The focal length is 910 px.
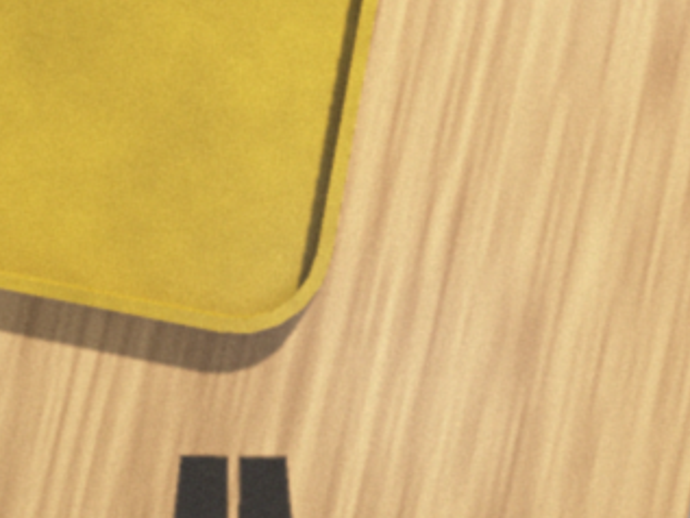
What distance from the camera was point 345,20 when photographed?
306mm

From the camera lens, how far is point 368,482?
308mm

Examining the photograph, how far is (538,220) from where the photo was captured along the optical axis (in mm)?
309

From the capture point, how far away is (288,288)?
1.002ft

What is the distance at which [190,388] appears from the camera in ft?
1.011

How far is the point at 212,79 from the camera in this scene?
30.6 cm

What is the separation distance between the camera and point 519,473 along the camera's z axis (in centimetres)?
30.9
